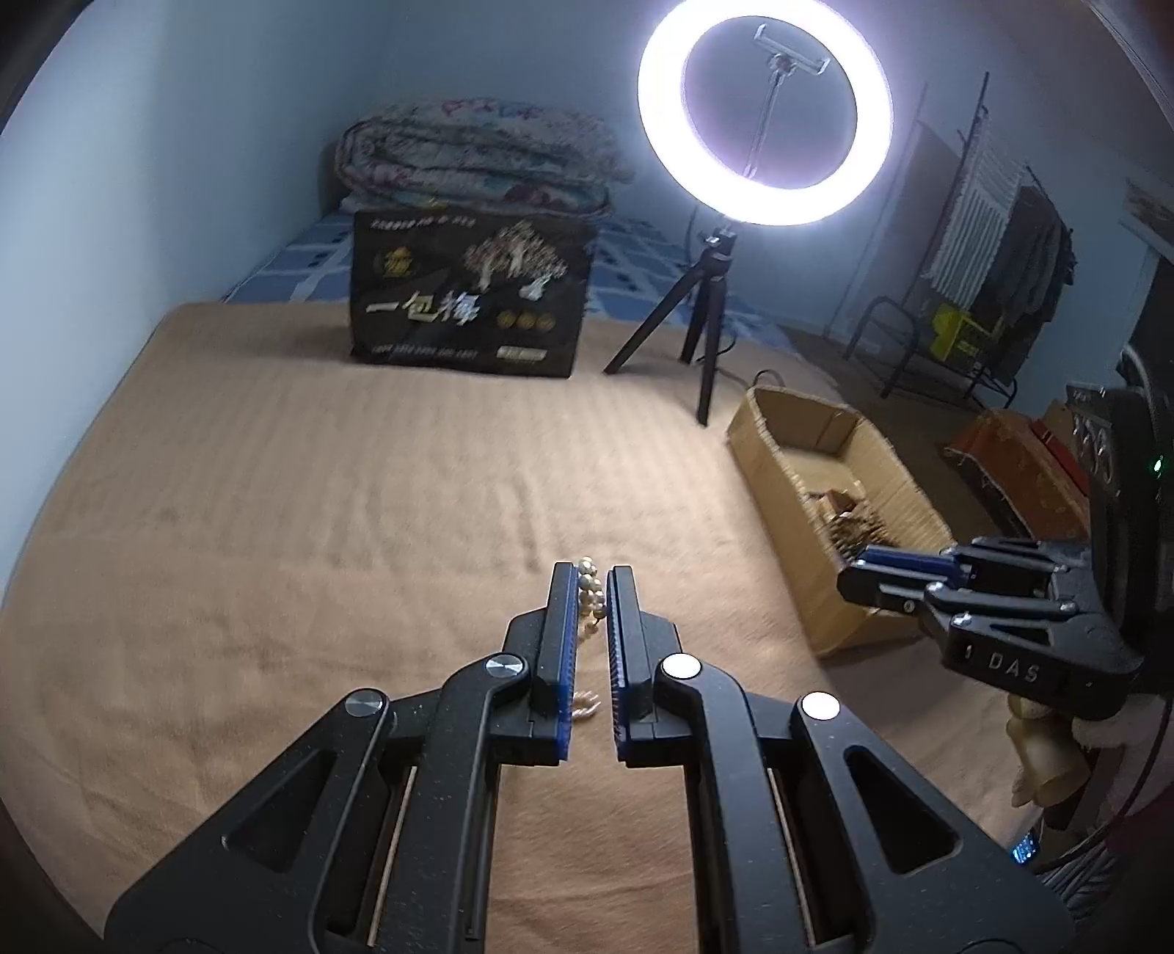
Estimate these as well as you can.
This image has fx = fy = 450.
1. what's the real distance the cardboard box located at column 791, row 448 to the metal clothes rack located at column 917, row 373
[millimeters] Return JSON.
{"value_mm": 2376}
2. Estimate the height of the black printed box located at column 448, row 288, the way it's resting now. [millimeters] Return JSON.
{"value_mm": 146}
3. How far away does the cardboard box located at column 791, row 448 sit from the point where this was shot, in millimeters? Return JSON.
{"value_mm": 464}
